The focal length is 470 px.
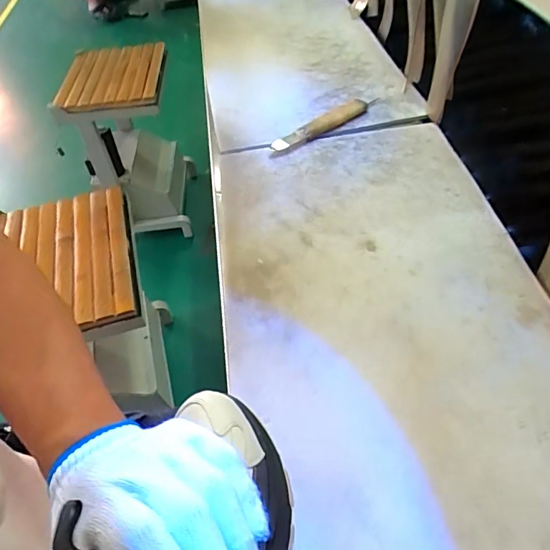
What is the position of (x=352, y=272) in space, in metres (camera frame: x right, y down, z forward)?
(0.077, -0.002, 0.466)

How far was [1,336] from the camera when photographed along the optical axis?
1.186ft

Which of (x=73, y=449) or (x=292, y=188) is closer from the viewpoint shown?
(x=73, y=449)

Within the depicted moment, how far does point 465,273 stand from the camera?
44.9 centimetres

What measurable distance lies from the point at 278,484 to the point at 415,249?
0.272 meters

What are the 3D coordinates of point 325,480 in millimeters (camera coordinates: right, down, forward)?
(37, 149, 342)

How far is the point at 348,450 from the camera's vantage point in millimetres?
351

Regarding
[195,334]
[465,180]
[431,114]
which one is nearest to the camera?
[465,180]

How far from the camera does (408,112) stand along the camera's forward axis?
0.665 meters

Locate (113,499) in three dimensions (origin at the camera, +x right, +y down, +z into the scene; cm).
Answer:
(-8.0, 11.1, 23.3)

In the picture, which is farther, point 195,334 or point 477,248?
point 195,334

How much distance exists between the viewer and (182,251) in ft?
5.607

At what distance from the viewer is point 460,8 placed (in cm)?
53.5

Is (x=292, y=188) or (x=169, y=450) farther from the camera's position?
(x=292, y=188)

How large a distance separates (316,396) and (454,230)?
0.778ft

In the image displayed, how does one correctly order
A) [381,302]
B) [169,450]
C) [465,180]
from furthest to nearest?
[465,180] > [381,302] > [169,450]

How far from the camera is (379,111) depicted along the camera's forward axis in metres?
0.669

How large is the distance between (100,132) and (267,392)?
120.7 cm

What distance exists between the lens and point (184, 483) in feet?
0.808

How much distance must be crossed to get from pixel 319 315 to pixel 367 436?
12.0 centimetres

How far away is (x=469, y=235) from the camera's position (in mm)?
484

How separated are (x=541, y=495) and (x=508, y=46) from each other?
0.854m

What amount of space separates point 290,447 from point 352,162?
381 mm
